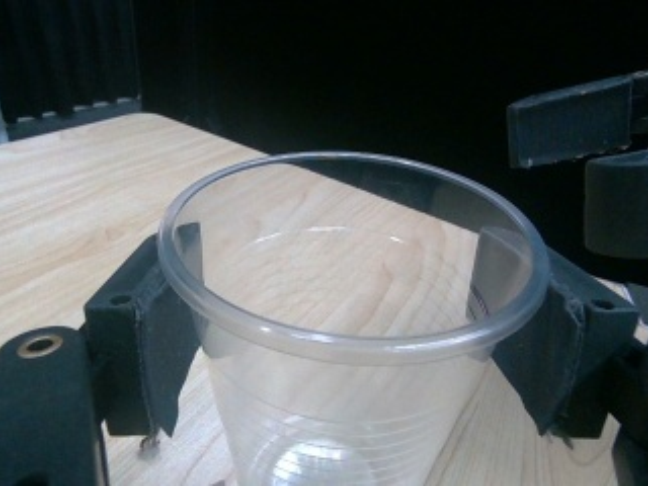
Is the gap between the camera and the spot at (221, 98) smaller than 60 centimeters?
Nope.
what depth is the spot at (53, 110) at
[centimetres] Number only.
203.2
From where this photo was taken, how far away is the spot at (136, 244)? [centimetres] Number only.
27.8
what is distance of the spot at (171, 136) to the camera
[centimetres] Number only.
44.0
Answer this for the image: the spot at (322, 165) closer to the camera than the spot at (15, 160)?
Yep.
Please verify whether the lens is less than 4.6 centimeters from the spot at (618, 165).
Nope.
